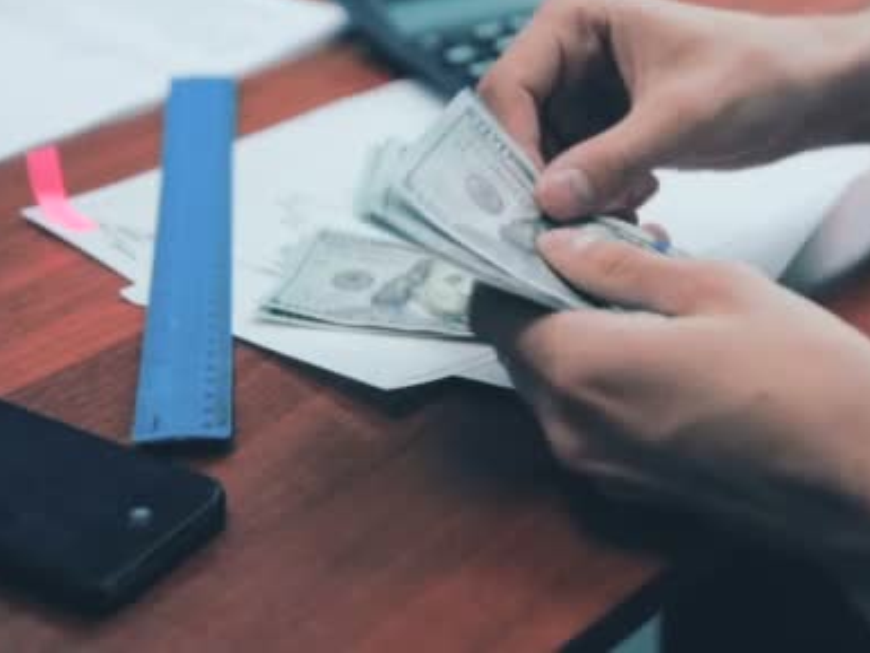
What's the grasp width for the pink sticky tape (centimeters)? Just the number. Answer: 1.2
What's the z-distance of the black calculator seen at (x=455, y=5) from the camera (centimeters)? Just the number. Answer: 94.3
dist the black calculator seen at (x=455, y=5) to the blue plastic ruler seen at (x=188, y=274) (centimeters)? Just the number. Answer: 24.4
